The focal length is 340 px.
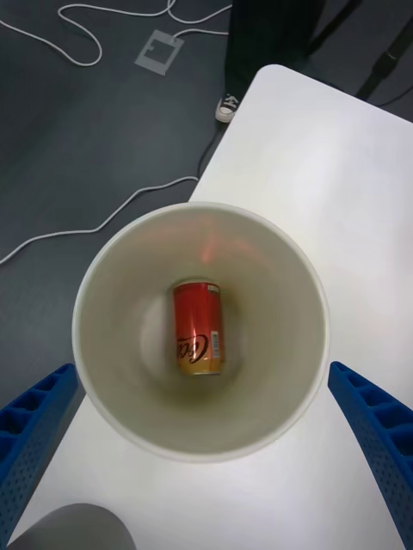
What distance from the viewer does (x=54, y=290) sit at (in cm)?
125.8

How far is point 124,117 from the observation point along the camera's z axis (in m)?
1.492

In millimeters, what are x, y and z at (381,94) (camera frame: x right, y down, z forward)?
(844, -872, 1603)

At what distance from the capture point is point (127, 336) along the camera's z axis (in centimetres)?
40.4

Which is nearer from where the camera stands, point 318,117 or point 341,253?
point 341,253

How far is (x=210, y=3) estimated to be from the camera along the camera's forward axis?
5.698 feet

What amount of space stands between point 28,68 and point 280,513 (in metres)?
1.908

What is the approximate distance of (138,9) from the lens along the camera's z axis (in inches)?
66.44

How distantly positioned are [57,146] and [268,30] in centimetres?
96.7

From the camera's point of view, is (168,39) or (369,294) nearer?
(369,294)

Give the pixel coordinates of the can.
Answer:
[198,327]

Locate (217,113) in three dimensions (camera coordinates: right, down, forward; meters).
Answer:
(0.053, -0.725, 1.495)

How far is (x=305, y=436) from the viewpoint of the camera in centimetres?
48.0

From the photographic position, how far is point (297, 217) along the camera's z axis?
0.571m

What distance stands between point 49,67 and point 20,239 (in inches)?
33.79

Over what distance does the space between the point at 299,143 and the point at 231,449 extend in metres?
0.541

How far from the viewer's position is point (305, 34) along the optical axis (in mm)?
1421

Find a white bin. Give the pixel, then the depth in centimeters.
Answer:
[94, 361], 27.5 centimeters

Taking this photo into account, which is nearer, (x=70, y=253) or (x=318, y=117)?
(x=318, y=117)
